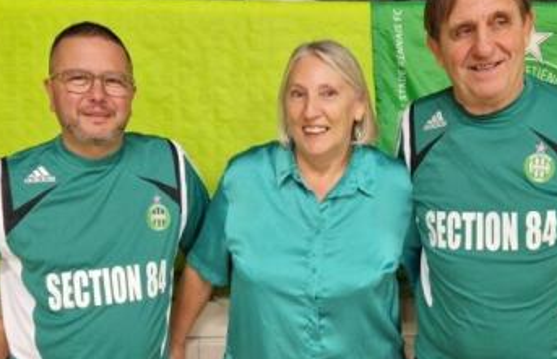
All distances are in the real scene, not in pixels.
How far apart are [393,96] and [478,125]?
1.73 feet

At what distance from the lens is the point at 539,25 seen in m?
1.72

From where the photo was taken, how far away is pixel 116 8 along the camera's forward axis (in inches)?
67.5

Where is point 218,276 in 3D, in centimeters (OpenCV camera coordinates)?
(-12, 19, 143)

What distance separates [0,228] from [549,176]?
3.10 feet

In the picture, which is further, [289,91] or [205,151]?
[205,151]

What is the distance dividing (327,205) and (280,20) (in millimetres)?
616

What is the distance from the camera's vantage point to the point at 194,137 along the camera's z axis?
176 cm

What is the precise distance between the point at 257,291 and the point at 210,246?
174 millimetres

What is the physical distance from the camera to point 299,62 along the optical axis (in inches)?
50.5

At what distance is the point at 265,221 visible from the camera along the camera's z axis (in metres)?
1.29

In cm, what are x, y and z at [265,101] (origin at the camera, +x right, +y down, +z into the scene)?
(-3, -18, 175)

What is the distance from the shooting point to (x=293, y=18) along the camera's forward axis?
1717 mm

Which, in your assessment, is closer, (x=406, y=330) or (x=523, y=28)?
(x=523, y=28)

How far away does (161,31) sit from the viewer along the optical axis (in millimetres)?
1723

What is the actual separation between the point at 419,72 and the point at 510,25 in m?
0.56

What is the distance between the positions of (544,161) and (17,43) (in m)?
1.21

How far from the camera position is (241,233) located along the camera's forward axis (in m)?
1.30

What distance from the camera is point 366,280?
1.25m

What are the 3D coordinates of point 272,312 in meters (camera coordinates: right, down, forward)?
(-0.01, 0.23, 1.27)

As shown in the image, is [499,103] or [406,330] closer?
[499,103]
